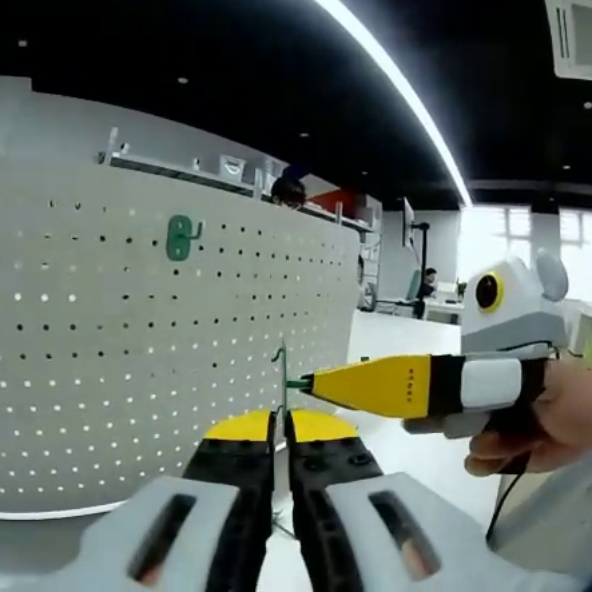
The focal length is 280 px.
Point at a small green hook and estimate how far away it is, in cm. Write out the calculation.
Pixel: (183, 237)
Edges: (169, 258), (189, 218)
Size in the image = sqrt((189 - 169)**2 + (258 - 218)**2) = 45 px
True size ~ 4.4 cm
Distance = focal length * true size / size in the image = 280 * 4.4 / 45 = 27.4 cm
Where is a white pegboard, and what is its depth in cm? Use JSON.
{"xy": [111, 338], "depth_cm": 22.2}
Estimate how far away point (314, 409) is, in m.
0.462
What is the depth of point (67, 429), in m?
0.185
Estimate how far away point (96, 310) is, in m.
0.211
